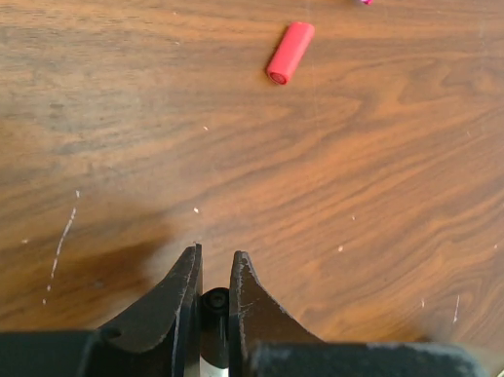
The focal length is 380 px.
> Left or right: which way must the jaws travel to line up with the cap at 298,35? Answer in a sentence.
To grasp the cap at 298,35, the jaws have to slide right.
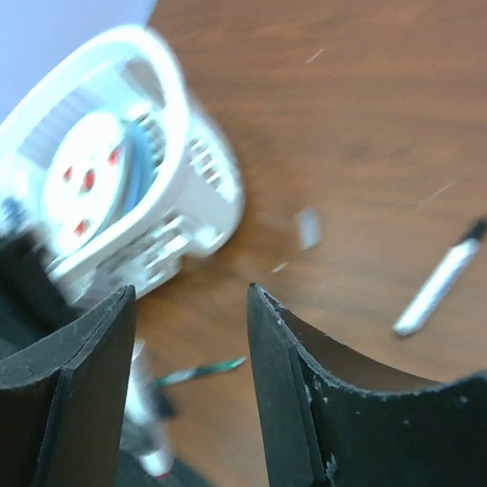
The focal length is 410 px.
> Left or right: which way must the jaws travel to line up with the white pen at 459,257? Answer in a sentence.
To grasp the white pen at 459,257, the jaws have to slide right.
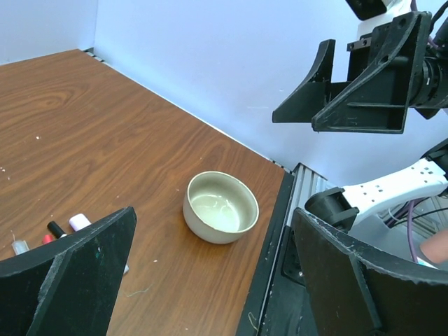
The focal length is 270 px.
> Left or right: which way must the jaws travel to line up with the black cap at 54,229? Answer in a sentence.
To grasp the black cap at 54,229, the jaws have to slide left.
